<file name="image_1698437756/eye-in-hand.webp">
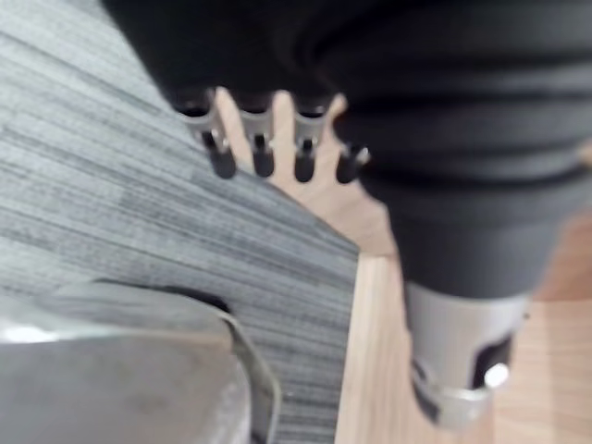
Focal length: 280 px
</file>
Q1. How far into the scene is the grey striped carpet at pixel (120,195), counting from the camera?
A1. 15.7 in.

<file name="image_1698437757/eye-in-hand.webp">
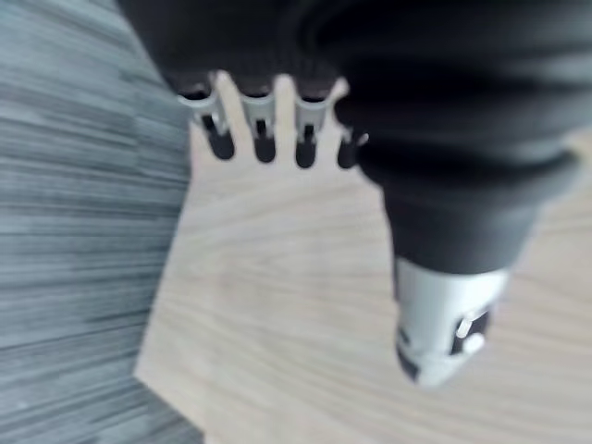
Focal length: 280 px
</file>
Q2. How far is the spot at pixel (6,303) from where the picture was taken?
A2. 17.1 in.

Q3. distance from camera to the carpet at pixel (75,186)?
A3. 20.3 in.

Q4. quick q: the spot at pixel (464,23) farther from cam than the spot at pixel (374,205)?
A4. No.

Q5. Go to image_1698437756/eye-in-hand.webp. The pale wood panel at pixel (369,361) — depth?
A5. 18.7 in.

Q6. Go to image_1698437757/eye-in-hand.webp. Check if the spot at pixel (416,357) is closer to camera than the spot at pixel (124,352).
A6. Yes.

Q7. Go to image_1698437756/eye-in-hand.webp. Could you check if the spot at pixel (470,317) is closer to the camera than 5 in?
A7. Yes.

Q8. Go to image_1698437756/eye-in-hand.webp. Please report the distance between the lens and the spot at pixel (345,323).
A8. 21.0 in.

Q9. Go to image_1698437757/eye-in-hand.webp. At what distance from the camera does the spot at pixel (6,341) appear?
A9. 16.9 in.

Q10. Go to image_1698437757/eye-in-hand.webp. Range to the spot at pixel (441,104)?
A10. 1.9 in.

